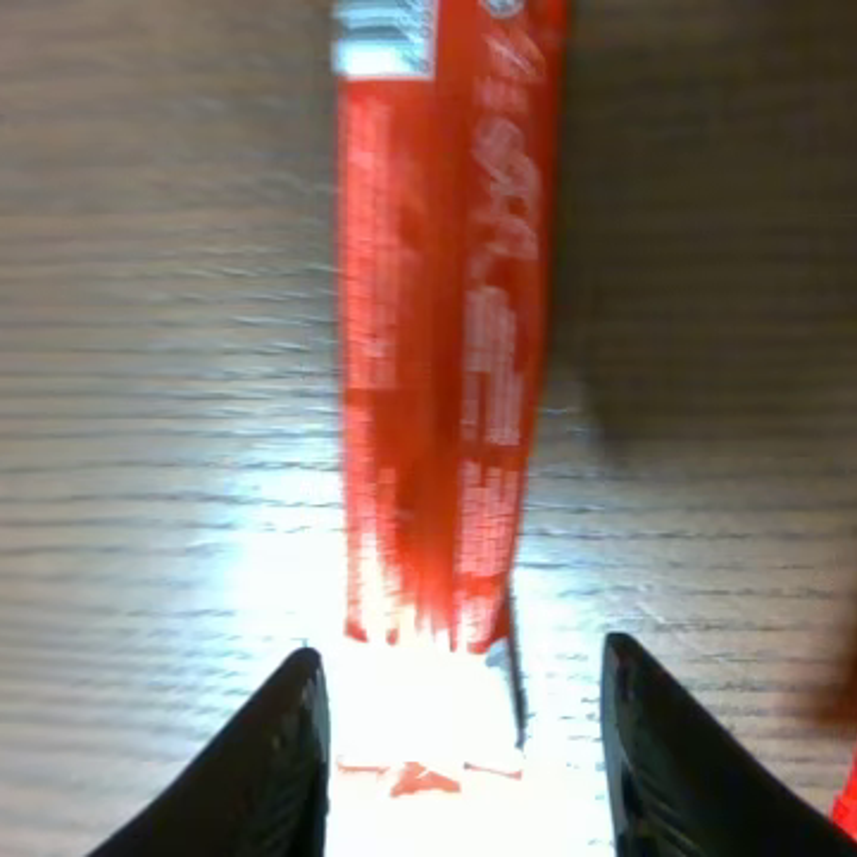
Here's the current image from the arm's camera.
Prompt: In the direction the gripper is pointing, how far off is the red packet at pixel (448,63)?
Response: Approx. 3.9 cm.

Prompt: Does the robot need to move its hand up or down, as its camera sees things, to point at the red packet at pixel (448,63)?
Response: Up.

